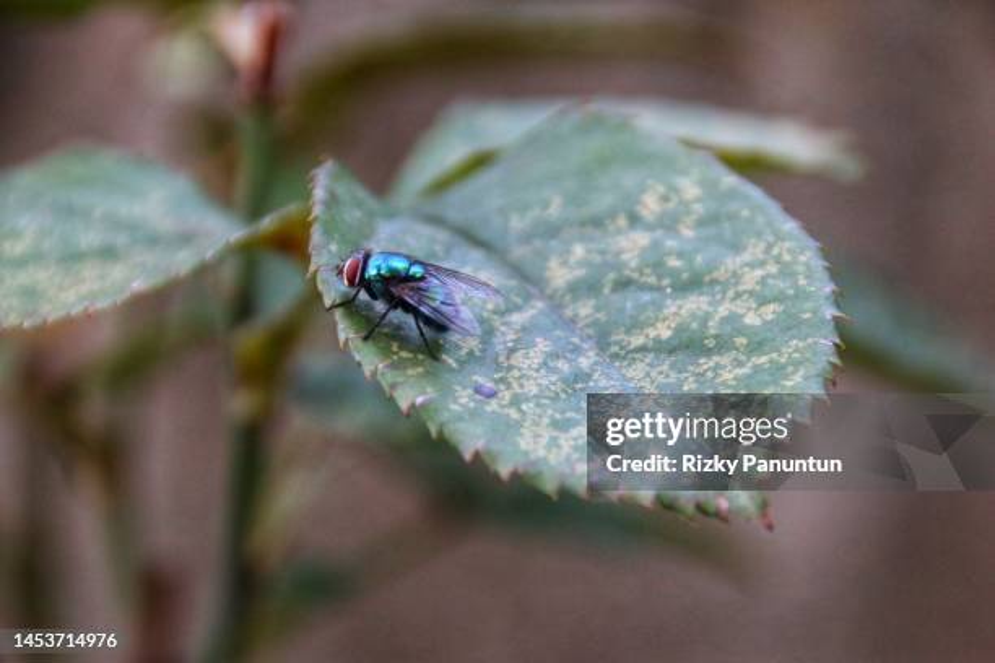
Report the depth value at the green leaf at (x=589, y=291). I need it in inches.
It's roughly 4 inches from the lens.
